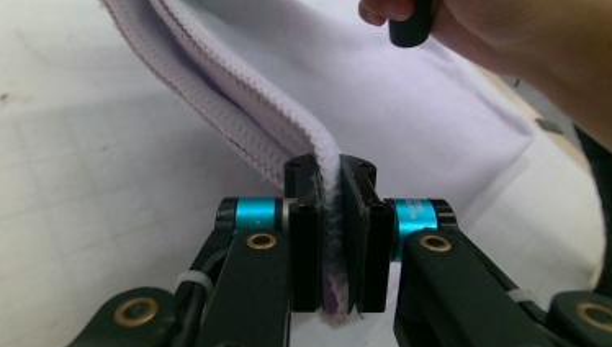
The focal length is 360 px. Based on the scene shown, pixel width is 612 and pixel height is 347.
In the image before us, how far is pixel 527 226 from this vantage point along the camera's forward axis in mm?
296

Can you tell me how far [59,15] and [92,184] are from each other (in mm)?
127

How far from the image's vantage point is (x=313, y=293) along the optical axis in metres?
0.082

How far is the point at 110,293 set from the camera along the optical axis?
136 millimetres

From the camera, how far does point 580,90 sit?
190mm

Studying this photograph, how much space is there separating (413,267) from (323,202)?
0.099 feet

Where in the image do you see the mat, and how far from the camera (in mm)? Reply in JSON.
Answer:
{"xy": [69, 175], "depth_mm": 156}

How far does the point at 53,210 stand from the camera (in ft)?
0.473

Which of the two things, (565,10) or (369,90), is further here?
(369,90)

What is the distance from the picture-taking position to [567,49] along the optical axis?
0.588 ft

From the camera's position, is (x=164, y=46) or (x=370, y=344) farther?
(x=370, y=344)

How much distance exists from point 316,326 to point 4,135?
0.166 meters

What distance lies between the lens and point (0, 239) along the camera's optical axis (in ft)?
0.426

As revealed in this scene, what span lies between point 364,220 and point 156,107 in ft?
0.539

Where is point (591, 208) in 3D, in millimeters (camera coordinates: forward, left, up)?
(370, -291, -36)

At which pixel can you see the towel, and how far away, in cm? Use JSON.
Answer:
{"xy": [372, 95], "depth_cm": 30.9}

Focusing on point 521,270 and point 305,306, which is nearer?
point 305,306

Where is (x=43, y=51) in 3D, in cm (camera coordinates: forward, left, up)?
(18.9, 14.5, 6.7)

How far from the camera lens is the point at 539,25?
0.171 meters
